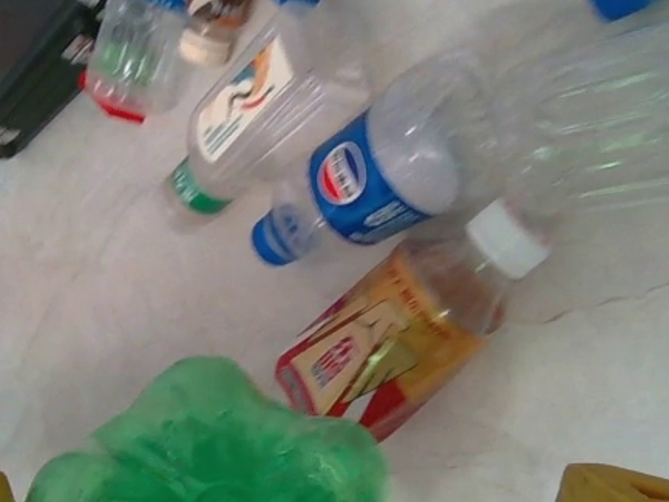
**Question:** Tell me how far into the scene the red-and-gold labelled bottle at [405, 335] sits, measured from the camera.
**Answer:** Its depth is about 9.7 in.

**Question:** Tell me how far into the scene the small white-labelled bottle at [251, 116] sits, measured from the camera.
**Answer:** Its depth is about 12.1 in.

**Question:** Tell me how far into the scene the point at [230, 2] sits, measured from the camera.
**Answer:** Its depth is about 15.0 in.

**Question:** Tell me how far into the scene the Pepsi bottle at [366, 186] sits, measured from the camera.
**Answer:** Its depth is about 10.3 in.

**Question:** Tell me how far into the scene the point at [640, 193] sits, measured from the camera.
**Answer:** Its depth is about 9.8 in.

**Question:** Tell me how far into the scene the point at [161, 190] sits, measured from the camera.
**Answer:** Its depth is about 15.0 in.

